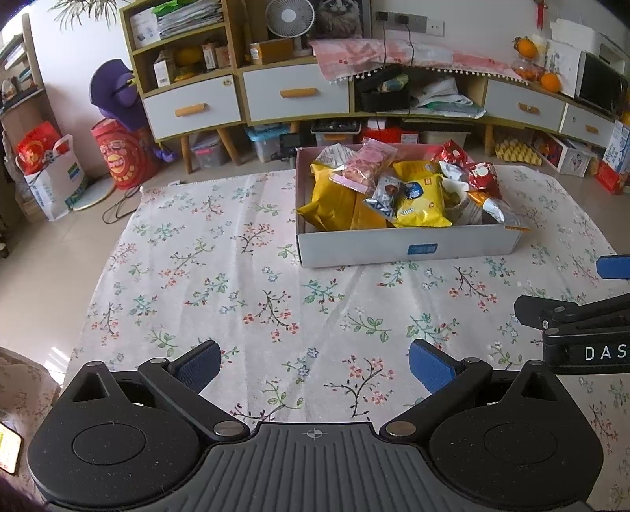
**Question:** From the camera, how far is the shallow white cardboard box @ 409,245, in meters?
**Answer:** Estimated at 0.276 m.

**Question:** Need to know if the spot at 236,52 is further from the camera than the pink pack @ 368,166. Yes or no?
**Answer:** Yes

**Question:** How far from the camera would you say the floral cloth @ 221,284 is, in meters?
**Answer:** That's 0.300 m.

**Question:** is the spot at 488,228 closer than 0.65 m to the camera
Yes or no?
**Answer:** Yes

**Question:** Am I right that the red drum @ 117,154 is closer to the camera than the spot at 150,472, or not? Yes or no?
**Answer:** No

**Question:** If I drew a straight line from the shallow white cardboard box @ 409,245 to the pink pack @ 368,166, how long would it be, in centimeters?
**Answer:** I'd say 9.8 cm.

